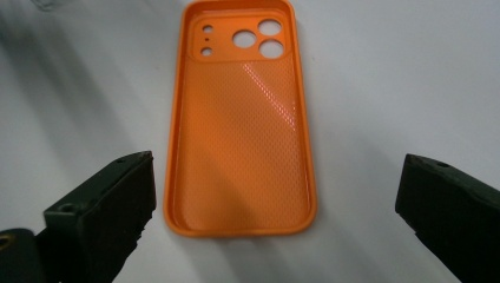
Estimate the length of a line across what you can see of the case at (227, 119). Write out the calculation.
Physical size ≈ 8.0 cm
Edges: (171, 119), (306, 119)
Apparent size = 306 − 171 = 135 px
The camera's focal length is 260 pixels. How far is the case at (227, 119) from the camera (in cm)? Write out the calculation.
Depth = focal length × physical size / apparent size = 260 × 8.0 / 135 = 15.4 cm
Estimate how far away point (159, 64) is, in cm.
17.8
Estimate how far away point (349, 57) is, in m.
0.174
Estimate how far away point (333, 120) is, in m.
0.155
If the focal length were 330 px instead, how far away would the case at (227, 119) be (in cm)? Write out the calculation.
Depth = focal length × physical size / apparent size = 330 × 8.0 / 135 = 19.6 cm
